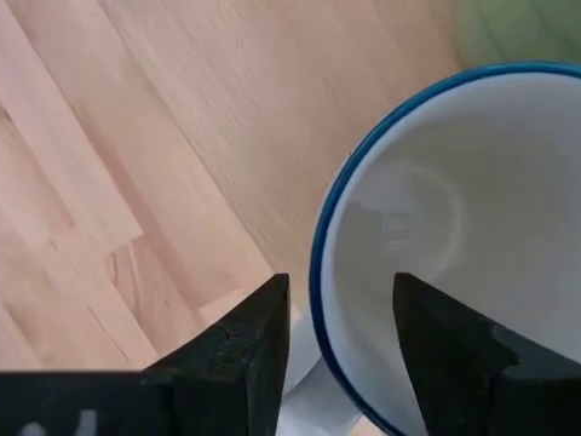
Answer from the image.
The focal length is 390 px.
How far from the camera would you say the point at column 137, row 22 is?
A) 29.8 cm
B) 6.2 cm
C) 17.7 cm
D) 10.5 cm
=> C
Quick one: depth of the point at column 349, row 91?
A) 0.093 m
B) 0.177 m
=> B
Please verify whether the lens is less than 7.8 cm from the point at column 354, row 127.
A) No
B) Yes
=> A
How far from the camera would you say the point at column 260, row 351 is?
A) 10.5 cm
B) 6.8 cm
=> B
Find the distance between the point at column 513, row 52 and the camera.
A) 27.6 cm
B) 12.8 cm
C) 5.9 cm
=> B
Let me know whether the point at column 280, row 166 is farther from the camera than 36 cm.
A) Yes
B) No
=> B
